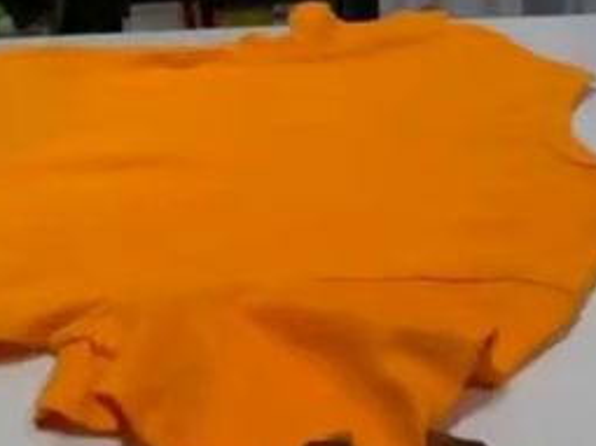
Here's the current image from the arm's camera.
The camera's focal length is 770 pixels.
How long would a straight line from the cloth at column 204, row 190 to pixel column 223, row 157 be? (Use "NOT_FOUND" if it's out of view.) Approx. 4.3 centimeters.
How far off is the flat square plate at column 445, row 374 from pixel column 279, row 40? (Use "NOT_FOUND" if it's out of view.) NOT_FOUND
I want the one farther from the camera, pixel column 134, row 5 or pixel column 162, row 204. Pixel column 134, row 5.
